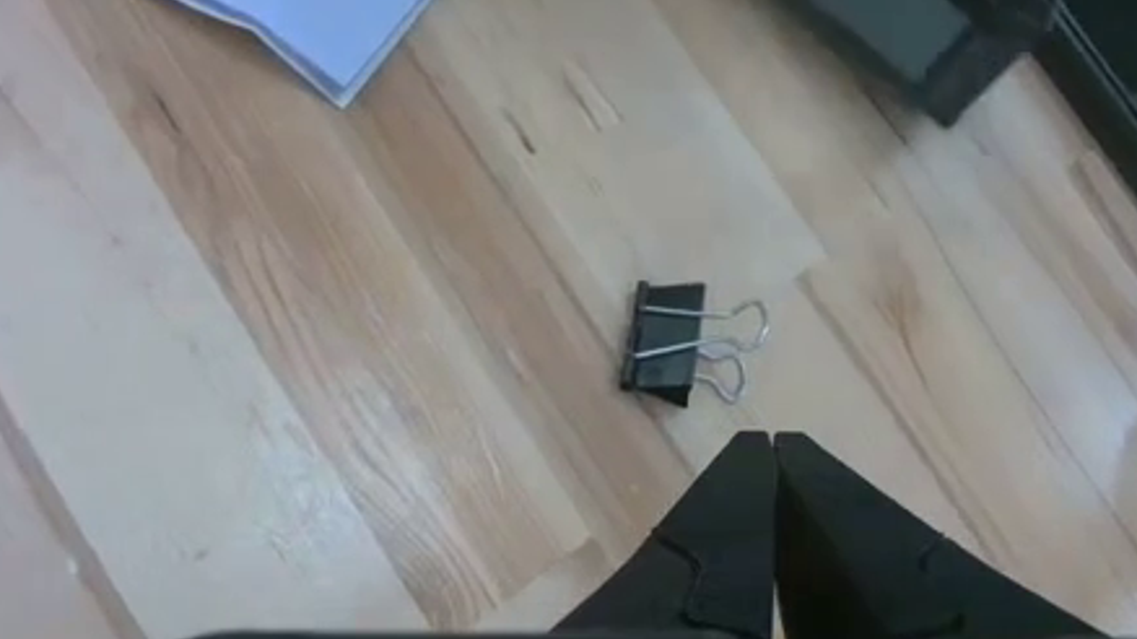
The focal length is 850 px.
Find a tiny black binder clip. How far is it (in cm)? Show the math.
Location: (668, 349)
Edges: (683, 406), (706, 294)
Size in pixels = √((706 − 683)² + (406 − 294)²) = 114 px
Real size ≈ 3.3 cm
Distance from the camera = focal length × real size / size in pixels = 850 × 3.3 / 114 = 24.6 cm
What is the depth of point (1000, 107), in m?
0.399
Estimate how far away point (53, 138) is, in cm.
18.2
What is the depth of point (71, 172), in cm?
18.2
